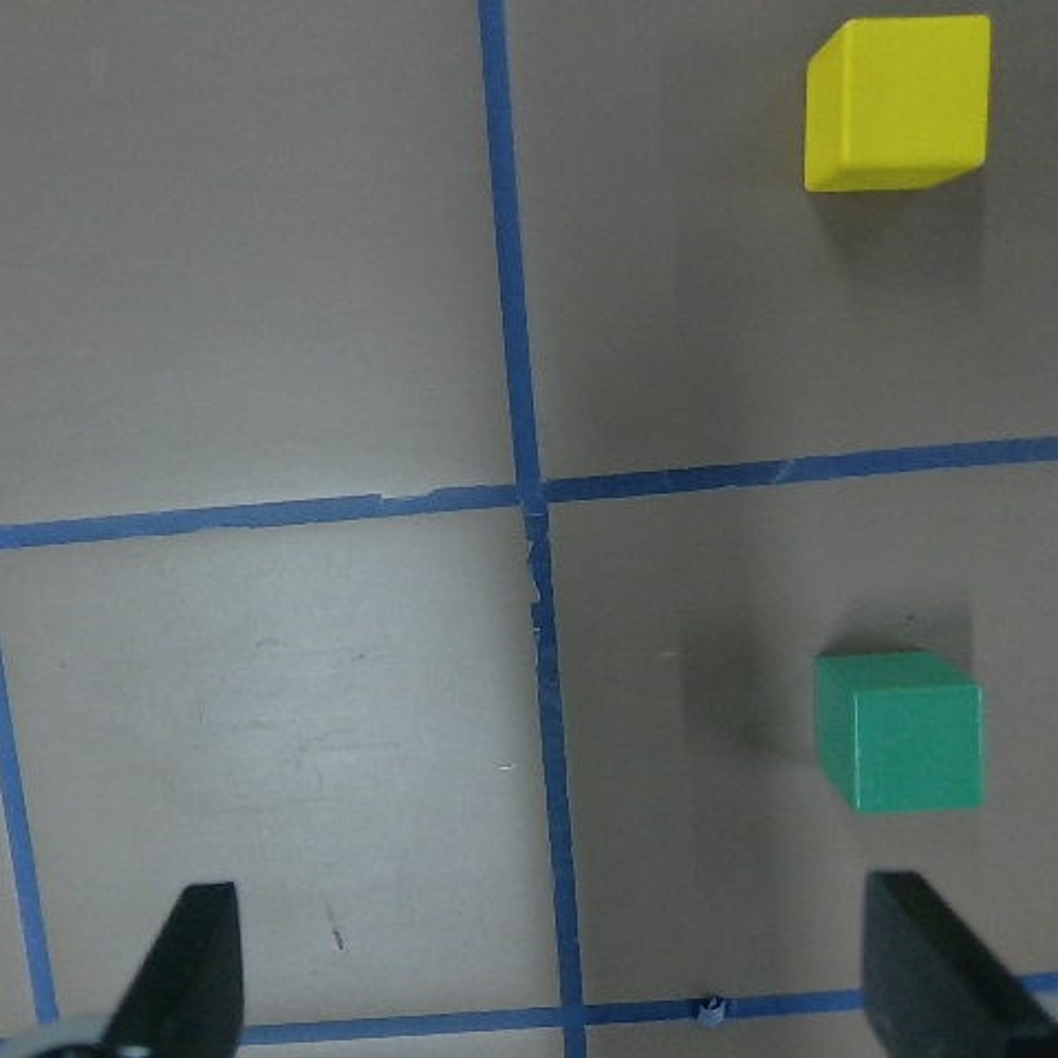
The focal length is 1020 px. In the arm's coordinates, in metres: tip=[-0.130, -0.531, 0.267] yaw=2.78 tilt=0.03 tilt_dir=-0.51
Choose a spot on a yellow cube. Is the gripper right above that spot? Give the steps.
Yellow cube: at (895, 87)
Where the gripper would land: (516, 598)
Error right in the picture ≈ 0.131 m
Error up in the picture ≈ 0.187 m
Picture right, in the arm's axes = (cos(yaw), sin(yaw)) = (cos(2.78), sin(2.78)) = (-0.935, 0.354)
Picture up, in the arm's axes = (-sin(yaw), cos(yaw)) = (-0.354, -0.935)
Move = error right · picture right + error up · picture up = 0.131 · (-0.935, 0.354) + 0.187 · (-0.354, -0.935) = (-0.189, -0.128) m
Goal = tip + move = (-0.130, -0.531) + (-0.189, -0.128) = (-0.319, -0.659) m
Length of the move = √((-0.189)² + (-0.128)²) = 0.228 m
Lined up (within 0.02 m)? 0.228 ≥ 0.02, so no
